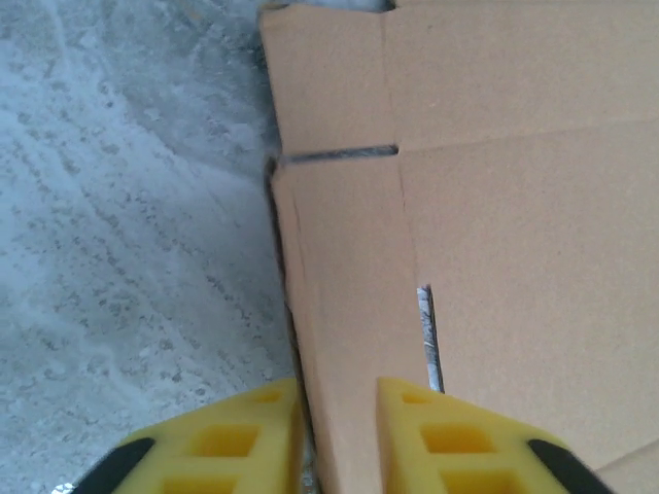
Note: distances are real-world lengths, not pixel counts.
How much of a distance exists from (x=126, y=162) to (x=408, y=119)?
3.92 inches

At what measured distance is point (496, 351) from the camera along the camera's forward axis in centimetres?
17.8

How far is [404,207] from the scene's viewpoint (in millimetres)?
154

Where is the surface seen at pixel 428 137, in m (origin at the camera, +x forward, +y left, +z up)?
(0.159, -0.037, 0.043)

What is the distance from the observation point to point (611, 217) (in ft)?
0.70

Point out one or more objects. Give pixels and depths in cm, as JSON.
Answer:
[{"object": "cardboard", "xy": [494, 205], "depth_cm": 17.6}]

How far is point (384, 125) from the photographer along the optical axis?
0.15 meters

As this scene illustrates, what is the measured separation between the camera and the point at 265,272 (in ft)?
0.41

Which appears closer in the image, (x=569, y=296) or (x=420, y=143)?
(x=420, y=143)

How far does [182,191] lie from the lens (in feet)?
0.38

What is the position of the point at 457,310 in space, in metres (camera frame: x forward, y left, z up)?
(0.168, -0.051, -0.026)

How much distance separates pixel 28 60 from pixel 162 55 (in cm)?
3.1

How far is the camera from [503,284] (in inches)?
7.05

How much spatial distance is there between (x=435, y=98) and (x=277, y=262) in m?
0.09

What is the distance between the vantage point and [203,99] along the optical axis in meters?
0.12

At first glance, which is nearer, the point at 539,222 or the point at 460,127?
the point at 460,127

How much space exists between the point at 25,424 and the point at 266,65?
0.385 ft
